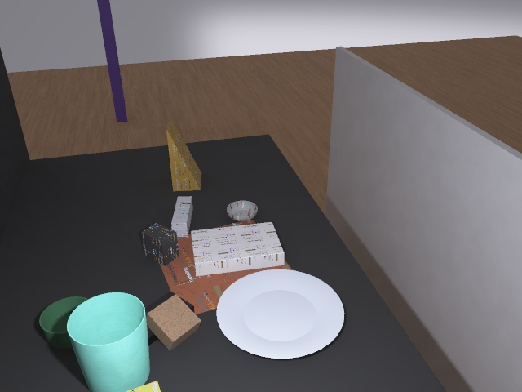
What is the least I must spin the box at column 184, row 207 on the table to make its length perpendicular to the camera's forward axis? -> ~89°.
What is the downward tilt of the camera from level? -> ~30°.
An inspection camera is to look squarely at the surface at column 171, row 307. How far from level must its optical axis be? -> ~67°.
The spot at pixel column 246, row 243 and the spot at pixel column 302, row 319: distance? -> ~24.6 cm.
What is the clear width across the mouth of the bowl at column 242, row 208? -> ~7.9 cm.
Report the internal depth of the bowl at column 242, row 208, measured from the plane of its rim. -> ~2.2 cm.
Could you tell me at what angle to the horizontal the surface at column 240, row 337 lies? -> ~13°.
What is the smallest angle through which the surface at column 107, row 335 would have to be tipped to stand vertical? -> ~4°.
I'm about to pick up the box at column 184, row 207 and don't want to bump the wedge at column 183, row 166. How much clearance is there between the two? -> ~10.4 cm.
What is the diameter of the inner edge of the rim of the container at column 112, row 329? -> ~12.0 cm.
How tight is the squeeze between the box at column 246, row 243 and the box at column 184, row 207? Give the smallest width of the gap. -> ~3.0 cm.
